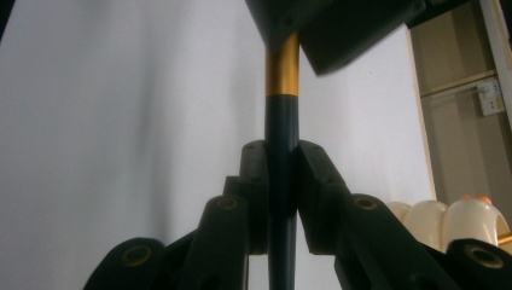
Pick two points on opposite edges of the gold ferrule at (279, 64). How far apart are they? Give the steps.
Actual size ≈ 1.1 cm
Edge pixels: (266, 64), (297, 65)
Apparent size = √((297 − 266)² + (65 − 64)²) = 31 px
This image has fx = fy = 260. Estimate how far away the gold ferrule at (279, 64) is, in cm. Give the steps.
Depth = focal length × actual size / apparent size = 260 × 1.1 / 31 = 9.2 cm
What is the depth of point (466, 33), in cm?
144.5
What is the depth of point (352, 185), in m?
0.280
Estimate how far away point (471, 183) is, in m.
1.295
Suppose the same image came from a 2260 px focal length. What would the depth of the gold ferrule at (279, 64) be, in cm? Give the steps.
Depth = focal length × actual size / apparent size = 2260 × 1.1 / 31 = 80.2 cm
